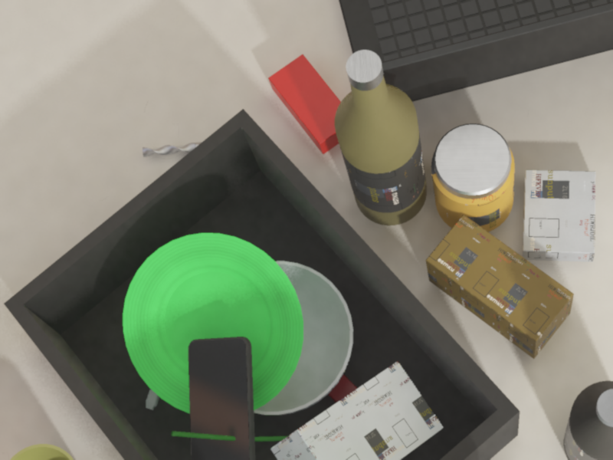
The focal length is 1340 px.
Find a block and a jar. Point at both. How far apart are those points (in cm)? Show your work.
Block: at (308, 101), depth ~ 142.0 cm
Jar: at (473, 176), depth ~ 127.7 cm
Difference in the image plane ~ 17.9 cm
Depth difference = 142.0 - 127.7 = 14.3 cm
Straight-line distance = sqrt(difference in the image plane**2 + depth difference**2) = sqrt(17.9**2 + 14.3**2) = 22.9 cm
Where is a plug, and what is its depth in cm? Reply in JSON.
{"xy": [152, 400], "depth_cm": 135.8}
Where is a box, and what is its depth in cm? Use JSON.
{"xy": [366, 424], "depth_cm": 120.4}
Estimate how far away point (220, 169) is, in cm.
136.2
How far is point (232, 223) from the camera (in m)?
1.42
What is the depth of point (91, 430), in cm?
136.8
